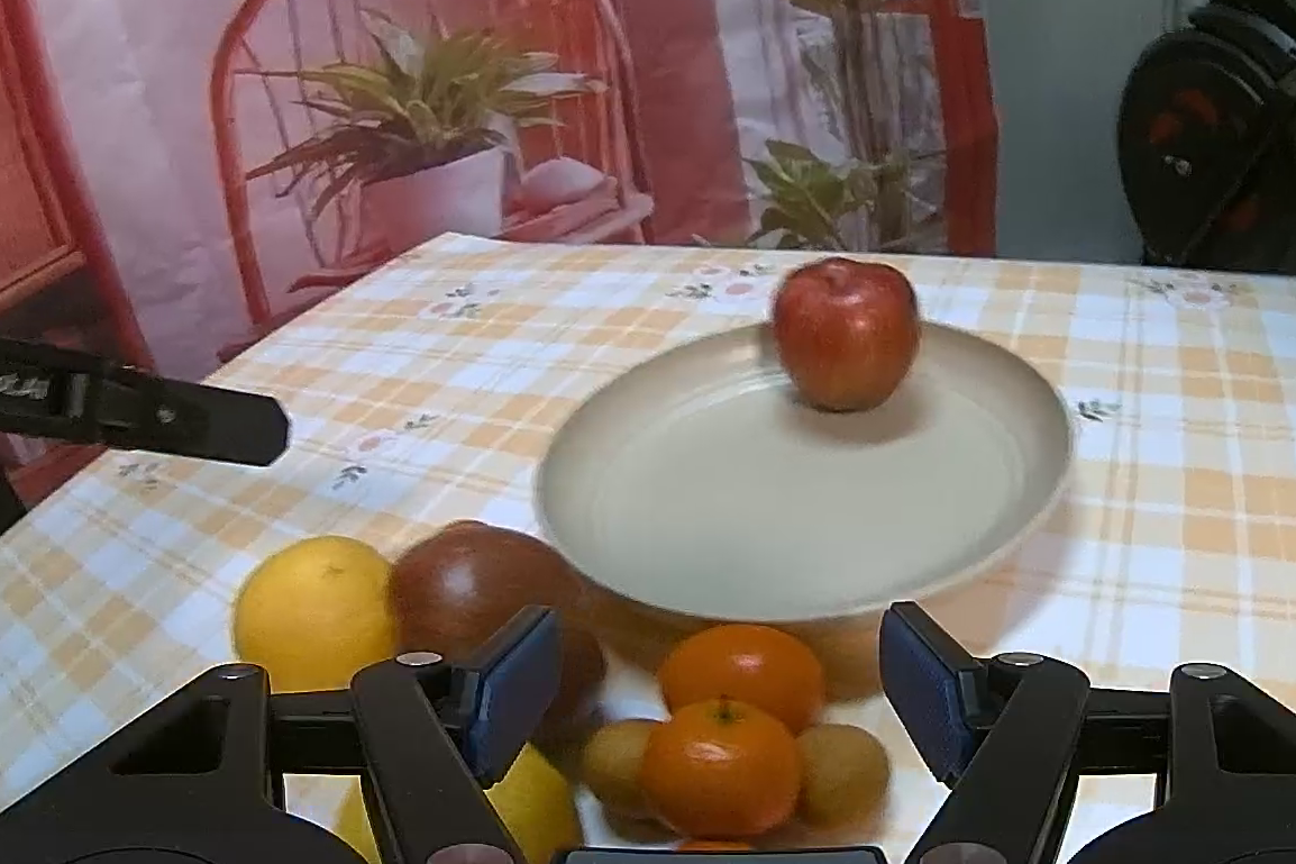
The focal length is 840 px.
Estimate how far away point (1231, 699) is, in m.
0.077
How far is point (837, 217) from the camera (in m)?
0.980
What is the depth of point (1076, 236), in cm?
153.1
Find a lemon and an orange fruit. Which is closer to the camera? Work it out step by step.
Lemon: pixel (310, 612), depth: about 22.6 cm
Orange fruit: pixel (766, 669), depth: about 20.5 cm
Comparison: 20.5 < 22.6
Closer: orange fruit
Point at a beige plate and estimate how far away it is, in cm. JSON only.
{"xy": [691, 487], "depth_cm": 32.6}
